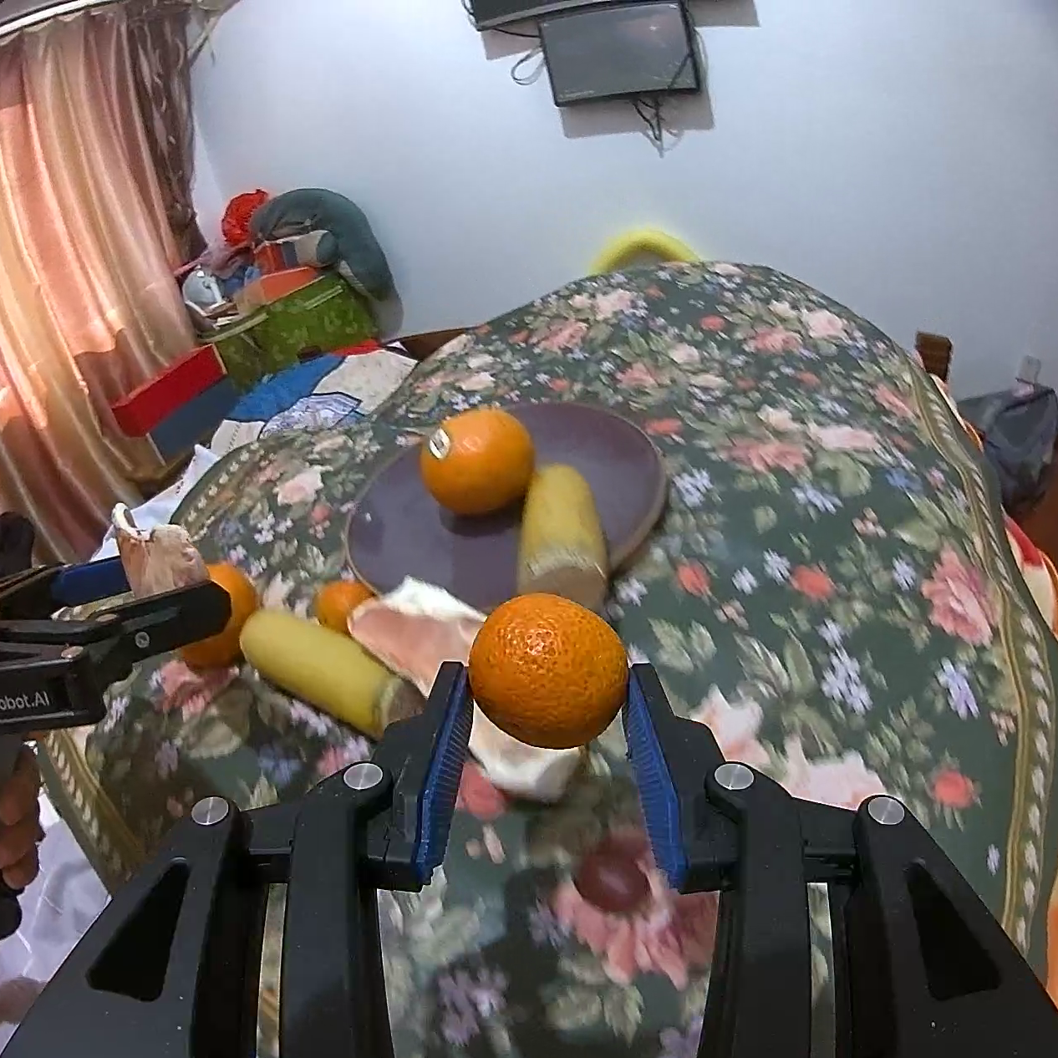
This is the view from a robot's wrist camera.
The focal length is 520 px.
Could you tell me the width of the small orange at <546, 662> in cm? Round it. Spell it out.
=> Four centimetres
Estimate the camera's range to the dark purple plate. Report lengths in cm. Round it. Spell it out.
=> Thirty-one centimetres
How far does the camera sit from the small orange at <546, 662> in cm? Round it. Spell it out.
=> Eleven centimetres
